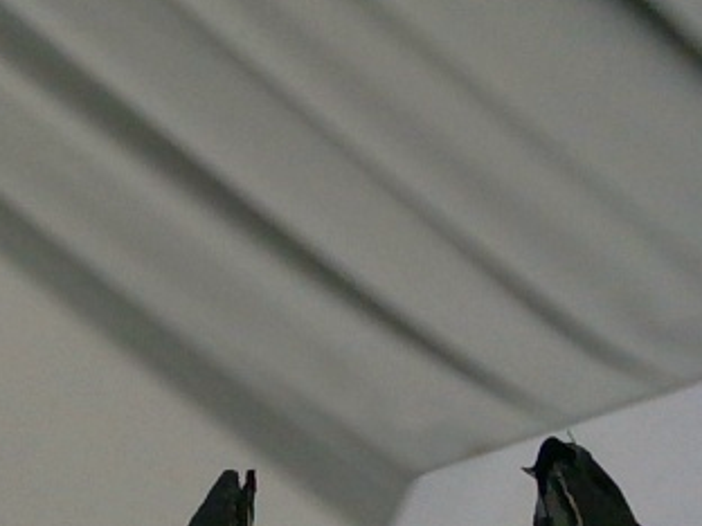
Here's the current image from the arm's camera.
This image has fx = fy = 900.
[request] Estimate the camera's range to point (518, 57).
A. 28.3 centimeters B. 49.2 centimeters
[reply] B
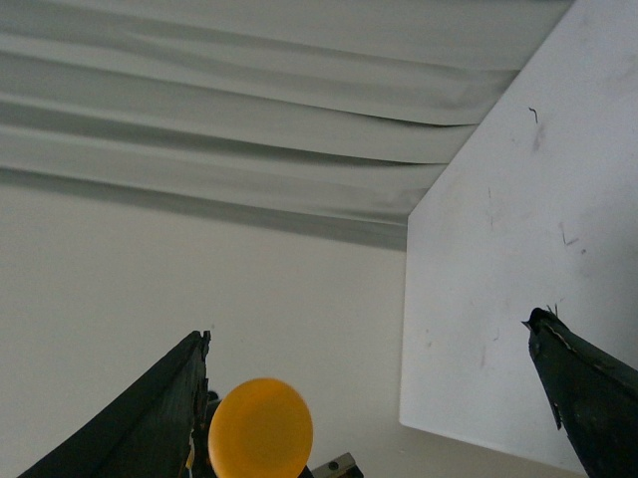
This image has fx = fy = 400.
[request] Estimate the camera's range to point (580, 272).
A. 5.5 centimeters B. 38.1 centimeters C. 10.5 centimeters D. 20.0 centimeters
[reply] B
